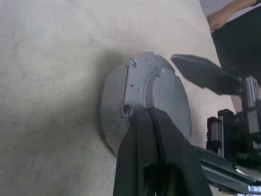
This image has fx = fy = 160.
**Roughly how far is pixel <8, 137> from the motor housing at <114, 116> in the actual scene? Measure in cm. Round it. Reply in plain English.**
6 cm or so.

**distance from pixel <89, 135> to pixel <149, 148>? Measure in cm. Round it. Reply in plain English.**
approx 6 cm

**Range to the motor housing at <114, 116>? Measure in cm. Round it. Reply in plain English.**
Maybe 11 cm.

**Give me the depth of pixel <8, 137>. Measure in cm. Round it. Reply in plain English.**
Roughly 8 cm.

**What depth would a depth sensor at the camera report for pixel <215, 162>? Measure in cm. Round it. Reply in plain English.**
Estimated at 10 cm.

